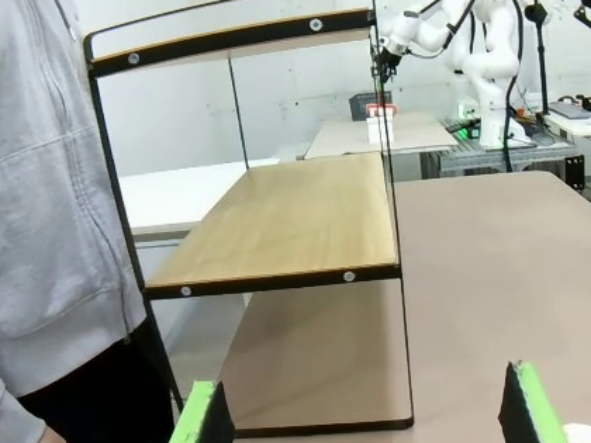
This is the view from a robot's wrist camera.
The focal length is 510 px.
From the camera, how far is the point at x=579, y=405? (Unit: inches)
15.3 in
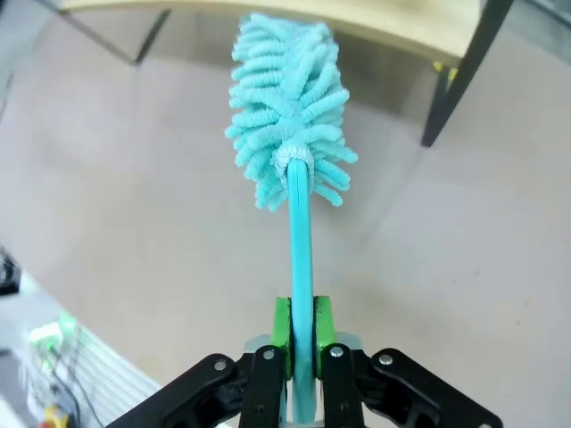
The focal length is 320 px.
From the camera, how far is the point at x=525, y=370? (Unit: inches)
10.4 in
